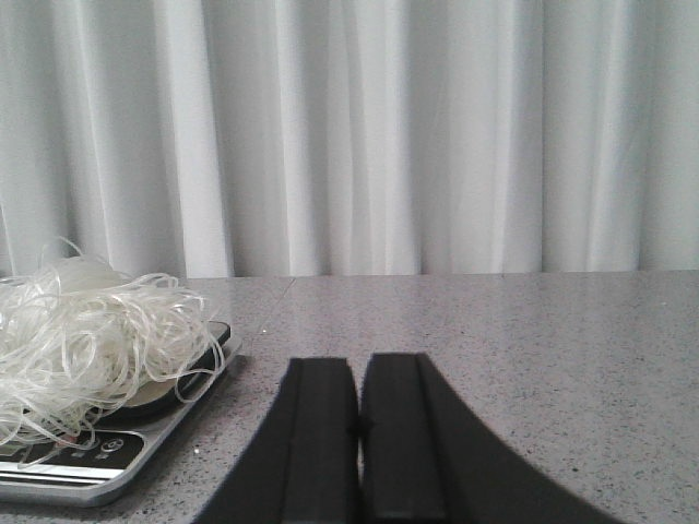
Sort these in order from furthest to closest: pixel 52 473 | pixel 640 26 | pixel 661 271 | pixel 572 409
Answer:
pixel 661 271 → pixel 640 26 → pixel 572 409 → pixel 52 473

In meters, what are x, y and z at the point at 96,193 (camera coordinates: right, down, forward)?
(-0.348, -0.078, 0.756)

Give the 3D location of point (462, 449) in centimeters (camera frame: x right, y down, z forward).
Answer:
(1.6, 2.7, 7.4)

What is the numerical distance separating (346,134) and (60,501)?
0.54 metres

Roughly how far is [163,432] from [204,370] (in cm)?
6.9

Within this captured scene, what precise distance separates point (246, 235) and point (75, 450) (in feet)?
1.55

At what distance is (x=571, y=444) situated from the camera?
1.090ft

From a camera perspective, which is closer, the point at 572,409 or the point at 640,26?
the point at 572,409

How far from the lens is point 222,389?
0.42 meters

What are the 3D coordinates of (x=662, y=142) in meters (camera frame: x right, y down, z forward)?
(0.396, -0.134, 0.679)

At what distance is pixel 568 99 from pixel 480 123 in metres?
0.11

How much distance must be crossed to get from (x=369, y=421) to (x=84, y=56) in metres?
0.74

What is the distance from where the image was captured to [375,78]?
69.1 cm

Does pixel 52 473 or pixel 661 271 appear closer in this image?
pixel 52 473

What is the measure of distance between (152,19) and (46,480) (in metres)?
0.61

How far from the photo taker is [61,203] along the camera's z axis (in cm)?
76.5

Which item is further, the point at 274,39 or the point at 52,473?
the point at 274,39

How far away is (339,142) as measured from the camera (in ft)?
2.37

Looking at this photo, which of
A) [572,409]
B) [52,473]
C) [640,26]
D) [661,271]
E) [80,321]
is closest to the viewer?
[52,473]

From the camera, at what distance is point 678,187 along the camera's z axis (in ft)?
2.26

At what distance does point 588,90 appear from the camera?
672 millimetres

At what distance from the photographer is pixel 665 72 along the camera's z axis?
2.163 feet

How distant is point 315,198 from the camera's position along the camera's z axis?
28.58 inches
